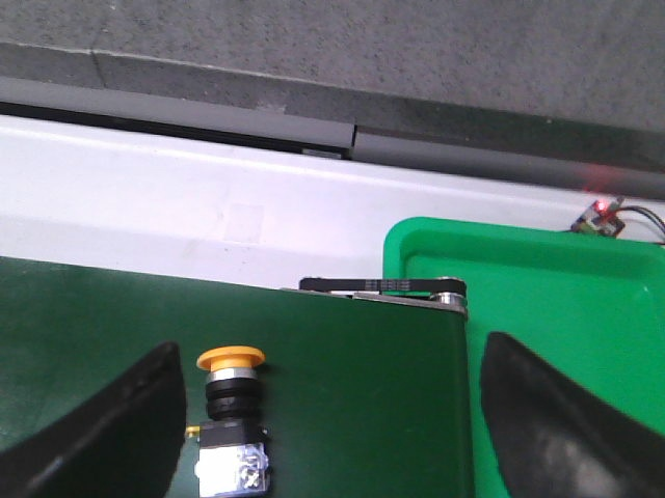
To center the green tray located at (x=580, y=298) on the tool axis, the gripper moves 209 mm to the right and 132 mm down.
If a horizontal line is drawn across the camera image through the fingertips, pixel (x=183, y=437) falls below it.
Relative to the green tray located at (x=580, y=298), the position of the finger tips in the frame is lower.
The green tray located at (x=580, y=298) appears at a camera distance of 439 mm.
